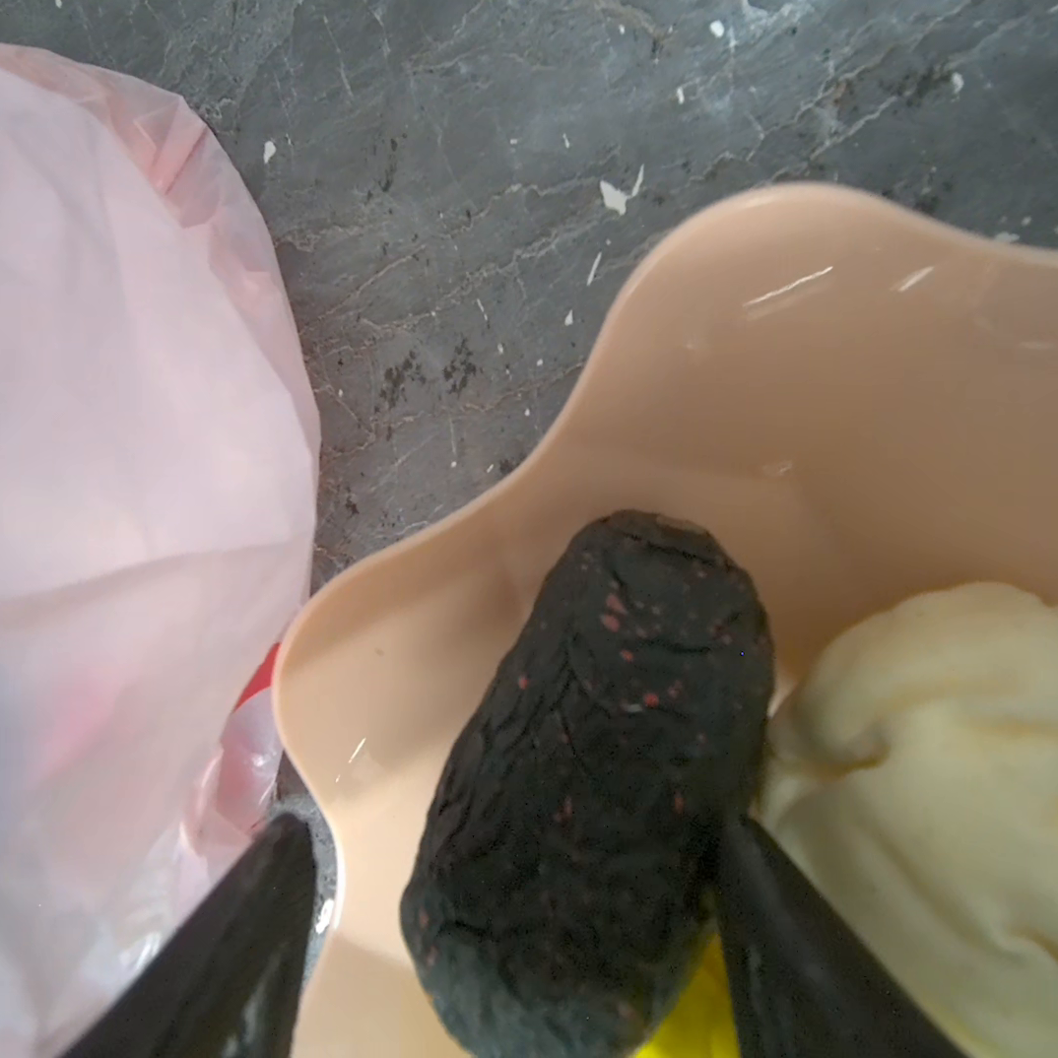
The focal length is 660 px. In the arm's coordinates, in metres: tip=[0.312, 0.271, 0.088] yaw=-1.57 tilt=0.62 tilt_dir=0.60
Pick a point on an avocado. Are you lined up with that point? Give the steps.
Avocado: pixel (583, 747)
Where the gripper would land if lowered straight down: (511, 840)
Gap right in the picture: about 0.010 m
Gap up in the picture: about 0.013 m
Picture right, in the arm's axes = (cos(yaw), sin(yaw)) = (cos(-1.57), sin(-1.57)) = (0.001, -1.000)
Picture up, in the arm's axes = (-sin(yaw), cos(yaw)) = (1.000, 0.001)
Move = gap right * picture right + gap up * picture up = 0.010 * (0.001, -1.000) + 0.013 * (1.000, 0.001) = (0.013, -0.010) m
New position = tip + move = (0.312, 0.271) + (0.013, -0.010) = (0.325, 0.261) m
Distance to move = sqrt(0.013^2 + (-0.010)^2) = 0.016 m
Lined up (within 0.02 m)? 0.016 < 0.02, so yes
